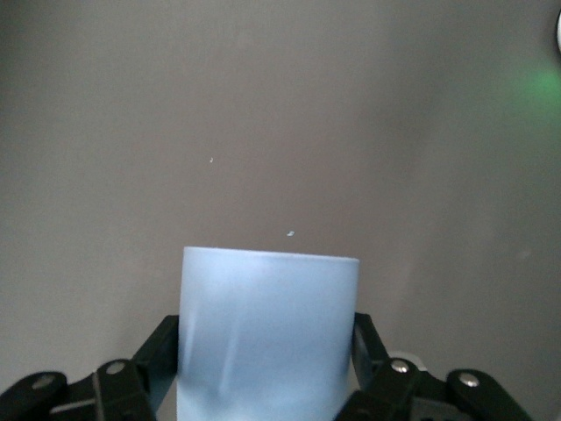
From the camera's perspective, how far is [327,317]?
0.127 metres

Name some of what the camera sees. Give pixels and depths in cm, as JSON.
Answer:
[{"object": "cup", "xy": [266, 337], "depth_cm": 12.1}]

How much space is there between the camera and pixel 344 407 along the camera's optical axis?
0.277ft

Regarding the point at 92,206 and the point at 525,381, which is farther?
the point at 525,381

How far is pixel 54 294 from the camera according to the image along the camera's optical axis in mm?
507

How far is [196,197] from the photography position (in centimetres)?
50.1

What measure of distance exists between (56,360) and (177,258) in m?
0.250

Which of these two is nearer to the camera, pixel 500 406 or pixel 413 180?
pixel 500 406

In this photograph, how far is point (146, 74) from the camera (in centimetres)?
47.3

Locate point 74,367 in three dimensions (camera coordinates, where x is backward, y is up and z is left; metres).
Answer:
(-0.525, -0.242, 0.325)

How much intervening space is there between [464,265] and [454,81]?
287 mm

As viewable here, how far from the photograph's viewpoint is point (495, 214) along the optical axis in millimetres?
535

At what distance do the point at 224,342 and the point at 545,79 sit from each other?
24.51 inches

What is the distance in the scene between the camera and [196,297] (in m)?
0.129

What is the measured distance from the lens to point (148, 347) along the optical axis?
124 millimetres

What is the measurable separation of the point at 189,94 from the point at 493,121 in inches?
18.00

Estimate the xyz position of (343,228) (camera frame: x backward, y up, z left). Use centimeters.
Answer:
(-52.2, -2.6, -9.2)

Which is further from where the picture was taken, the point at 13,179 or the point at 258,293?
the point at 13,179
